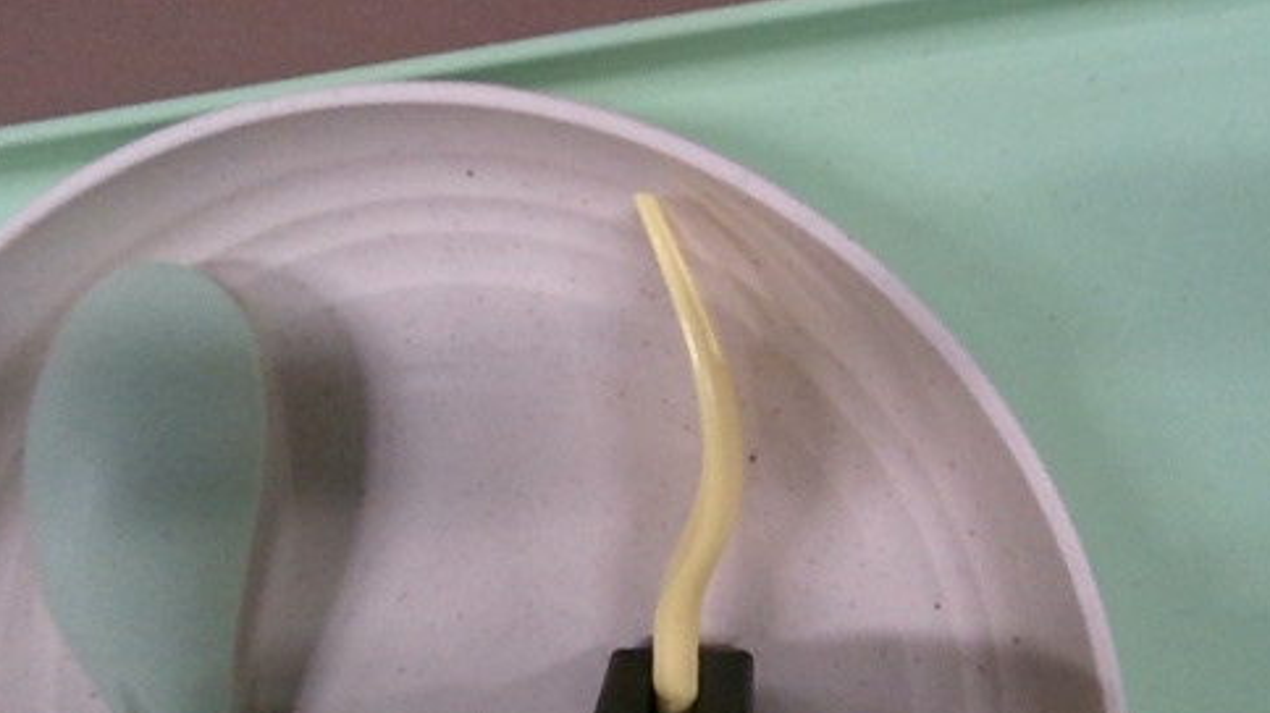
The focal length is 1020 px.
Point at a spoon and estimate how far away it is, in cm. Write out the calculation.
Position in the image: (145, 431)
Edge pixels: (39, 567), (244, 577)
Span in pixels = √((244 - 39)² + (577 - 567)²) = 205 px
True span ≈ 2.8 cm
Depth = focal length × true span / span in pixels = 1020 × 2.8 / 205 = 13.9 cm
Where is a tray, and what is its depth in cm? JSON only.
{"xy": [1234, 190], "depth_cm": 15.5}
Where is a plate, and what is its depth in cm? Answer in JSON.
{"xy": [431, 247], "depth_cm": 15.7}
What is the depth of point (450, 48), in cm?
16.7
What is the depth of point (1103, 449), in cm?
15.7
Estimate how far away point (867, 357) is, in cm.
14.9
